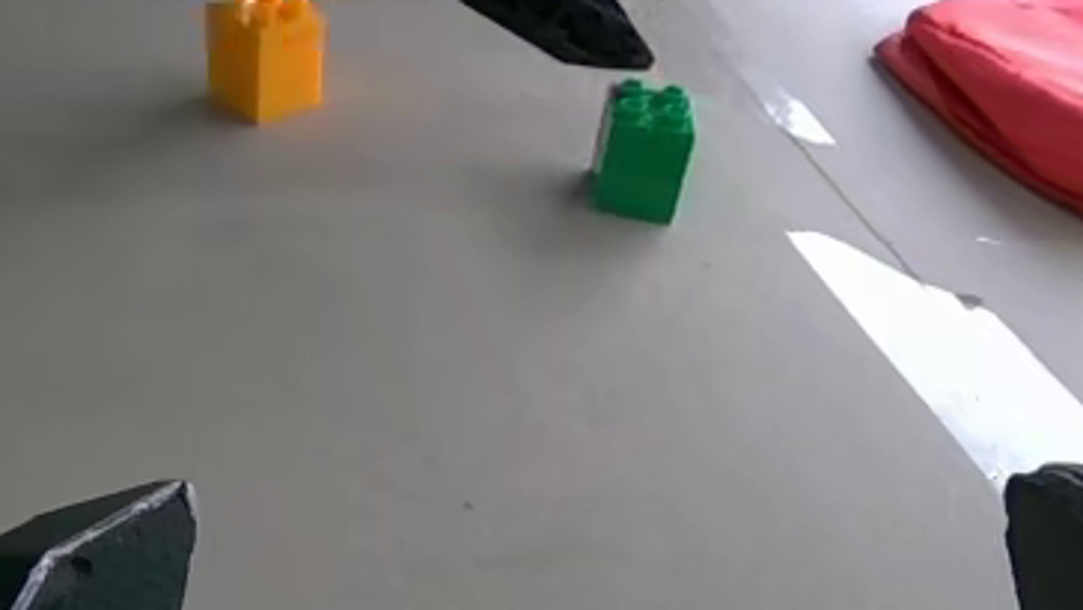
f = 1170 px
> Which way should I push the green cube near column 644, row 153 to get it closer to the yellow-orange cube near column 266, row 34: left or right, from the camera's view?
Left.
> Suppose I mirror this picture across its vertical axis. Would the yellow-orange cube near column 266, row 34 then appear on the left or right?
Right.
